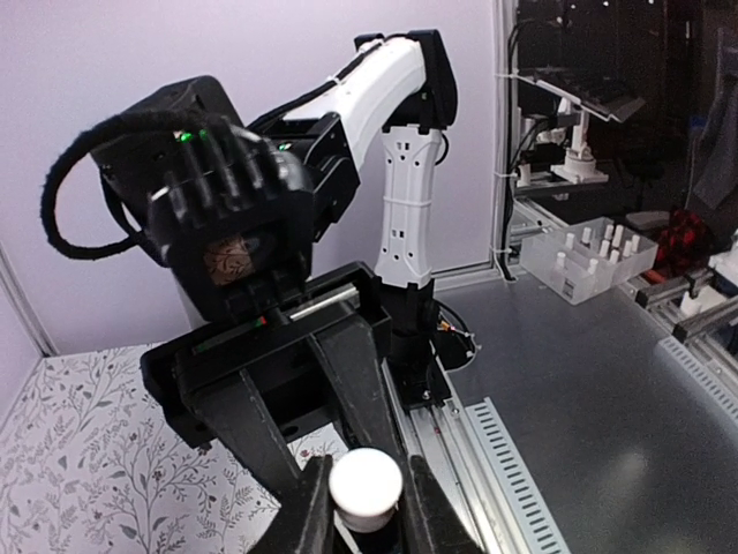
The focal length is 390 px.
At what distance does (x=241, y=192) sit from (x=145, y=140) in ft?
0.338

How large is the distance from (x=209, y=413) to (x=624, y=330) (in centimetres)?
67.4

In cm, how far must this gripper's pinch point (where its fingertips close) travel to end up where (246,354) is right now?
5.8

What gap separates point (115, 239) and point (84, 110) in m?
0.239

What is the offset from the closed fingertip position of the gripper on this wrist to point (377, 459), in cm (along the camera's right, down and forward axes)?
(0.2, -1.1, -1.4)

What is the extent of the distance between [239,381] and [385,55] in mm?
328

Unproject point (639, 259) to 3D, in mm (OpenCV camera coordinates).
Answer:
(564, -26, 677)

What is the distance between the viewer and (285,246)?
93mm

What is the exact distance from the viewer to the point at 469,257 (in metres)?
0.773

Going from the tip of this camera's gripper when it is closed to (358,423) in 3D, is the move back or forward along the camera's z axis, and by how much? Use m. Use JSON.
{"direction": "forward", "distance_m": 0.024}

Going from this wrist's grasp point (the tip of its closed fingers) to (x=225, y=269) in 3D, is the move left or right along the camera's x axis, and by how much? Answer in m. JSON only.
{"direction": "left", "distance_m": 0.032}

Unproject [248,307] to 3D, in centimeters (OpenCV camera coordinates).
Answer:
(-3.3, 1.0, 10.7)

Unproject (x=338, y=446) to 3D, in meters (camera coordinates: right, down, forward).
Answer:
(-0.034, 0.219, 0.461)

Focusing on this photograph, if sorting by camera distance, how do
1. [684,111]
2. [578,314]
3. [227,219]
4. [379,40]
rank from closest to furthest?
[227,219]
[379,40]
[578,314]
[684,111]

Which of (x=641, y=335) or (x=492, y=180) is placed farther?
(x=492, y=180)

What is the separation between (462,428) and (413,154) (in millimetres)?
340

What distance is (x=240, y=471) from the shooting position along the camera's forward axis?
43.3 centimetres

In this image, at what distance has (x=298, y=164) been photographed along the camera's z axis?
8.1 centimetres

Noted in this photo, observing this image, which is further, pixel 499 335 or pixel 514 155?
pixel 514 155

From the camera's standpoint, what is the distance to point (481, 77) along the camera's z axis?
0.604 meters

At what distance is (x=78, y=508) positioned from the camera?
36.3 cm

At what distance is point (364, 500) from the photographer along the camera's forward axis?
0.070 meters

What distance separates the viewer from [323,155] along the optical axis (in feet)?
0.801

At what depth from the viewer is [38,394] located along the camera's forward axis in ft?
1.795

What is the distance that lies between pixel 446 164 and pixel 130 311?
2.198 ft

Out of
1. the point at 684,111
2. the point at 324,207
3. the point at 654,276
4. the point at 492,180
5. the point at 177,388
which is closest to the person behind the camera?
the point at 177,388

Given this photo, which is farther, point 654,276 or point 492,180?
point 654,276
